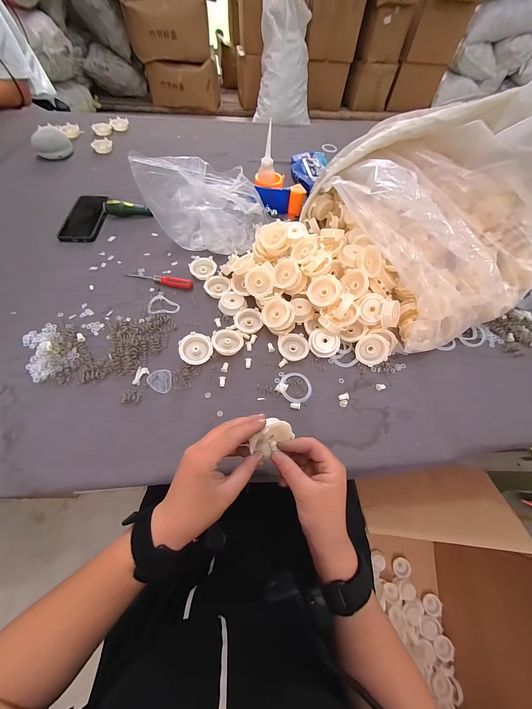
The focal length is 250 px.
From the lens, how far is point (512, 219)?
17.62 inches

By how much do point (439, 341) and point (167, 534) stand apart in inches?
18.45

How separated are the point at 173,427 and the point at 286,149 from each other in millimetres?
977

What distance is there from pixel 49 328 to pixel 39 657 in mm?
426

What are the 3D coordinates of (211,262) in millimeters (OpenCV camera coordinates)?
(-117, -196, 531)

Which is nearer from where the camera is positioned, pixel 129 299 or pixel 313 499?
pixel 313 499

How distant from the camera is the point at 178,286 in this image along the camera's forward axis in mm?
496

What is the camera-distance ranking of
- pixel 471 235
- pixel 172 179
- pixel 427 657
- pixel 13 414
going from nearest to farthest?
pixel 13 414
pixel 471 235
pixel 172 179
pixel 427 657

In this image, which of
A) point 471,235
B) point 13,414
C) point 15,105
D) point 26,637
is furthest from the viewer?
point 15,105

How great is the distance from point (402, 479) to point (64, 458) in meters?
0.700

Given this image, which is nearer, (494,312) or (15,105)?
(494,312)

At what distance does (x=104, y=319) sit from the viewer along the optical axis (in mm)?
460

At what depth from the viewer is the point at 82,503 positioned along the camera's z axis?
2.968 feet

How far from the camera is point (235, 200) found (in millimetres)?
491

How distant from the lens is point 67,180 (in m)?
0.680

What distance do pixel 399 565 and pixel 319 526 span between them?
34.34 inches

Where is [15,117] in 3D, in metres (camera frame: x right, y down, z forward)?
(-0.844, -0.800, 0.839)

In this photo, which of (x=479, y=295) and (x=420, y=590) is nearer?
(x=479, y=295)

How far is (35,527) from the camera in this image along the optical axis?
85.8cm

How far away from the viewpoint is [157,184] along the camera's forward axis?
0.475 metres

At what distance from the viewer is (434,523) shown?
0.558m

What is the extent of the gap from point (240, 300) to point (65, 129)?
90.0 cm

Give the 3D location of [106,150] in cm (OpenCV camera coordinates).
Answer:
(-48.9, -62.6, 76.4)
